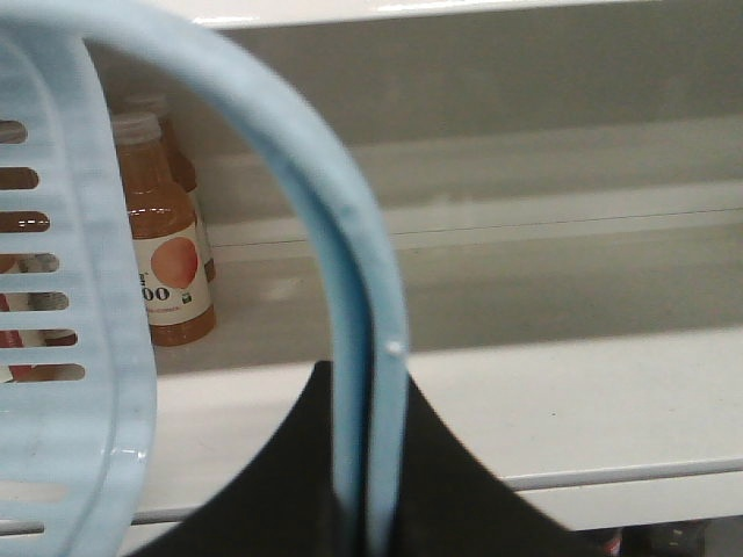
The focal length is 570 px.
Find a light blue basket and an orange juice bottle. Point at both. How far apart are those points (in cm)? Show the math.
Light blue basket: at (78, 435), depth ≈ 23.7 cm
Orange juice bottle: at (179, 306), depth ≈ 49.7 cm
Difference across the image ≈ 5.1 cm
Depth difference = 49.7 − 23.7 = 26.0 cm
Straight-line distance = √(difference across the image² + depth difference²) = √(5.1² + 26.0²) = 26.5 cm
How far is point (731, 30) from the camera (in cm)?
56.4
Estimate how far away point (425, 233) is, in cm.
65.4
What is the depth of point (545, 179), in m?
0.631
